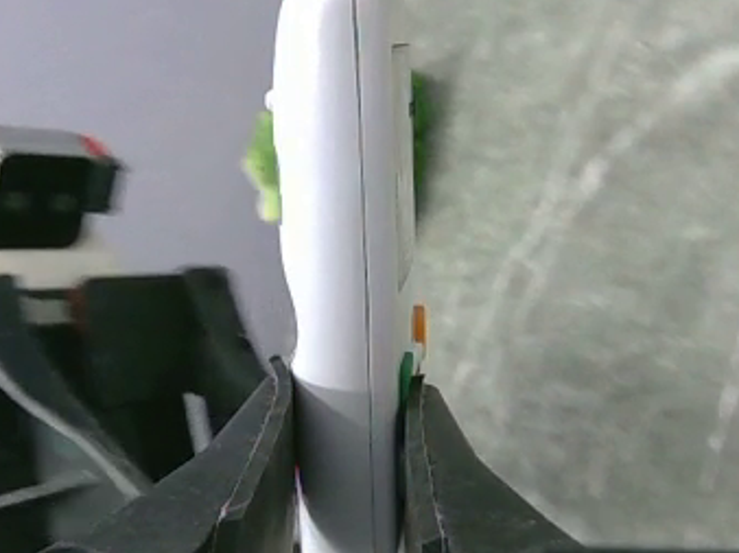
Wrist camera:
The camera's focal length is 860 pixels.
What distance is the spot at pixel (685, 199) from the camera at in mm? Reply in plain English.

Roughly 330 mm.

What distance is the spot at pixel (530, 322) from the camera at in mm? Reply in plain English.

Roughly 409 mm.

What distance is the spot at pixel (167, 119) from the camera at in mm? Reply in plain English.

Roughly 742 mm.

